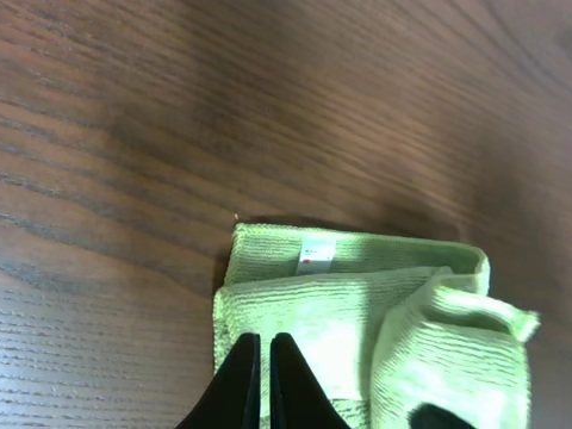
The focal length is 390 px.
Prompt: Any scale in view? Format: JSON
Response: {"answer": false}

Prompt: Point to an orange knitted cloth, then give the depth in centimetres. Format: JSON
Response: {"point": null, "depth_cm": null}

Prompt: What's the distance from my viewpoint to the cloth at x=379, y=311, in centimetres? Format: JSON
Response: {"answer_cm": 18.2}

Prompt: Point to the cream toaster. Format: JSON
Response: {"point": null}

